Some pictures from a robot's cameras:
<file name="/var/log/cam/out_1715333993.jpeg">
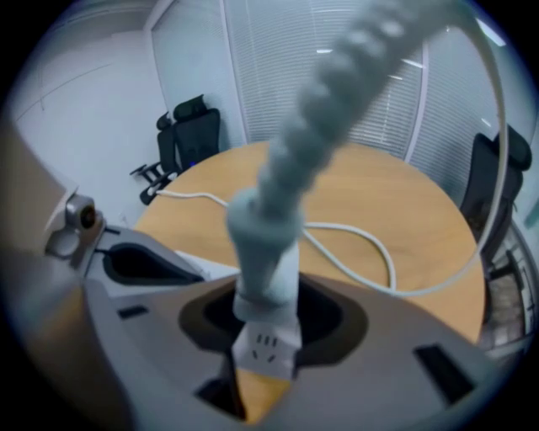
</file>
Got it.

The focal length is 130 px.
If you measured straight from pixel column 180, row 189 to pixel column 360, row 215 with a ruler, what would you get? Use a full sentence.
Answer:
Going straight from pixel column 180, row 189 to pixel column 360, row 215 covers 48.8 cm.
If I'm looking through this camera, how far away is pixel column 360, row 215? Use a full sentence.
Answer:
Relative to the camera, pixel column 360, row 215 sits at a depth of 19.9 cm.
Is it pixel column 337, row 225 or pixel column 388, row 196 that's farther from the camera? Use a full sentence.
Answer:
In this photo, of pixel column 337, row 225 and pixel column 388, row 196, the more distant one is pixel column 388, row 196.
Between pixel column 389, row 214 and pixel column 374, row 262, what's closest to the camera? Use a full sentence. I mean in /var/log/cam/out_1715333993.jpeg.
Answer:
Of pixel column 389, row 214 and pixel column 374, row 262, the one in front from the camera's view is pixel column 374, row 262.
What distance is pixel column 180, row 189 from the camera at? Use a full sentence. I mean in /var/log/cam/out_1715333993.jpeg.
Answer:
The image puts pixel column 180, row 189 at a depth of 35.7 cm.
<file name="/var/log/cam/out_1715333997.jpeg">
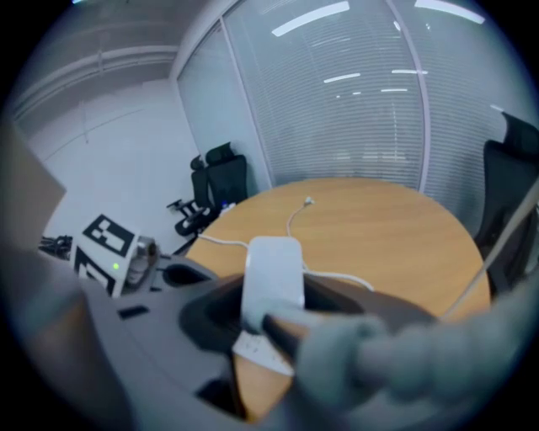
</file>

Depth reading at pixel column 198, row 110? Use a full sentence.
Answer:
Looking through the camera, pixel column 198, row 110 is about 110.0 cm away.
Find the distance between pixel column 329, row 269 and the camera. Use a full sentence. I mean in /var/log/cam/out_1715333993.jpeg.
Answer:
From the lens, pixel column 329, row 269 is about 14.1 cm away.
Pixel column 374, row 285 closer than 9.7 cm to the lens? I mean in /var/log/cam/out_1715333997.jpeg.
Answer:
No
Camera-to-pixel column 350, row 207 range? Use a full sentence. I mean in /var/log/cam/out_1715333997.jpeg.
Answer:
The z-distance from the camera to pixel column 350, row 207 is 42.0 cm.
